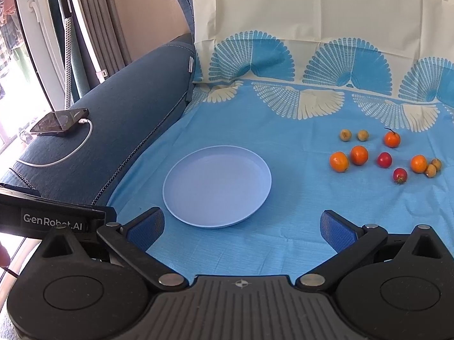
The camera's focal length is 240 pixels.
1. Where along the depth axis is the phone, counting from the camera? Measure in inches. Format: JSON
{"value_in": 14.3}
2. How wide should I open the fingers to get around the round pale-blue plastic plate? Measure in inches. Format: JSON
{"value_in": 7.5}
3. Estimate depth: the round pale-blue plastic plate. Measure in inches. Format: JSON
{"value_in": 16.8}
